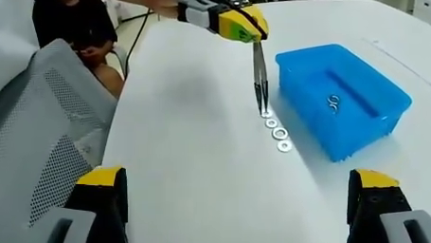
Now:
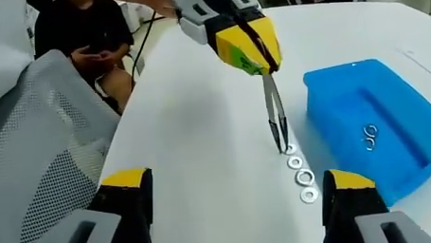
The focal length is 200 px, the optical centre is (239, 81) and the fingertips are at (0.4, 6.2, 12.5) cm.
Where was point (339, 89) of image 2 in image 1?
[307, 67]
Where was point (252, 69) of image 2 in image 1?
[248, 38]
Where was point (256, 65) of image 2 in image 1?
[252, 33]
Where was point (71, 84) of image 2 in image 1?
[74, 72]
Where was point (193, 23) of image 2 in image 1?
[198, 10]
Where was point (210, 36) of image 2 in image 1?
[213, 18]
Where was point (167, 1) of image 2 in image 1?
out of view
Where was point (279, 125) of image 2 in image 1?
[261, 88]
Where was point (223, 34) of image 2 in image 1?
[224, 15]
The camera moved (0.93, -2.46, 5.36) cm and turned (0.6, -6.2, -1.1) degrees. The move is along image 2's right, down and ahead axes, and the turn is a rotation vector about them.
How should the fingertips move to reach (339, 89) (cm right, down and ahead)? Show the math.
Match in image 1: (307, 67)
Lens distortion: significant, but it mostly cancels in the depth
With the camera's turn undone = (307, 67) rotated by (-0.6, 6.2, 1.1) degrees = (332, 70)
Disparity in y = 70 − 89 = -19 px
Pixels from centre = 70 − 81 = -11 px
Depth = (focal length × move down − pixels from centre × move ahead) / disparity = (200 × (-2.46) − (-11) × 5.36) / (-19) = (-492 − (-58.96)) / (-19) = -433.04 / (-19) = 22.8 cm
Right of the camera ≈ 12.5 cm
Down from the camera ≈ 1.0 cm
Offset = (right, down, depth) − fingertips = (12.5, 1.0, 22.8) − (0.4, 6.2, 12.5) = (12.1, -5.2, 10.3) cm
Between the fingers? no
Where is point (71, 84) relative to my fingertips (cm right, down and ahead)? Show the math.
Match in image 1: (74, 72)
Lens distortion: too large to triangulate
Depth by eye ≈ 21.3 cm
Right of the camera ≈ -24.2 cm
Down from the camera ≈ 0.5 cm
Offset = (right, down, depth) − fingertips = (-24.2, 0.5, 21.3) − (0.4, 6.2, 12.5) = (-24.6, -5.7, 8.8) cm
Between the fingers? no
